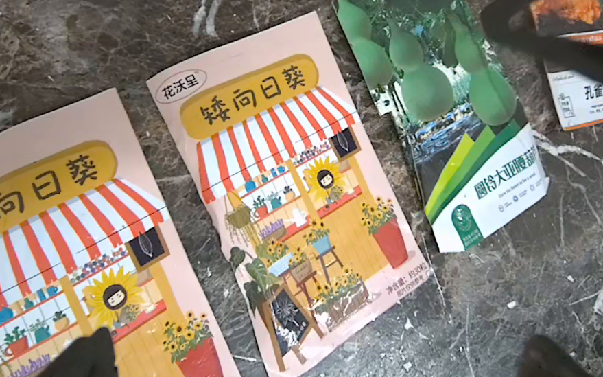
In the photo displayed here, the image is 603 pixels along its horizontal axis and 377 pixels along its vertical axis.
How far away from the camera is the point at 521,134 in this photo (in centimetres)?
32.6

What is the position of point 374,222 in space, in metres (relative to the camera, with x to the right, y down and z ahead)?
(0.045, 0.017, 0.290)

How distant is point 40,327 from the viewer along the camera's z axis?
0.754 ft

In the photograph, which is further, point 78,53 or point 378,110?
point 378,110

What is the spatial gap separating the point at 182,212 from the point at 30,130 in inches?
3.33

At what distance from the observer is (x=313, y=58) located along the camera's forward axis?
0.925 feet

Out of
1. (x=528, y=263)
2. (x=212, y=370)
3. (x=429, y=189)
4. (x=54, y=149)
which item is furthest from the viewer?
(x=528, y=263)

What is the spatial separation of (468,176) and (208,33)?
18.8 centimetres

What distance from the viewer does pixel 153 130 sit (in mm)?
254

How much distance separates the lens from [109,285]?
23.9 cm

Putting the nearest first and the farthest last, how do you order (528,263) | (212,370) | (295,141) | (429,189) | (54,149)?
(54,149), (212,370), (295,141), (429,189), (528,263)

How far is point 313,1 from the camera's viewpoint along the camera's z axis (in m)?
0.290

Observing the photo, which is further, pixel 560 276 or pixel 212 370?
pixel 560 276

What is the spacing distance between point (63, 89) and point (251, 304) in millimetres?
146

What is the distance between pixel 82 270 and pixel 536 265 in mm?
287

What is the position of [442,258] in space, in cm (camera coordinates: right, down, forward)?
(9.1, 4.0, 30.8)

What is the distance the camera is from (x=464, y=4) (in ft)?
1.067

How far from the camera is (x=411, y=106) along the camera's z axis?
0.300m

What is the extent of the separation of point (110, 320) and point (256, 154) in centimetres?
10.5

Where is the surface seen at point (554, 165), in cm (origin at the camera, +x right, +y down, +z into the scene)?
(19.0, -1.8, 34.5)

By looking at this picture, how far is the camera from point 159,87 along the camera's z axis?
0.827 feet

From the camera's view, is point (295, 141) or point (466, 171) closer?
point (295, 141)

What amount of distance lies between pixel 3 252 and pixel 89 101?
0.076 m
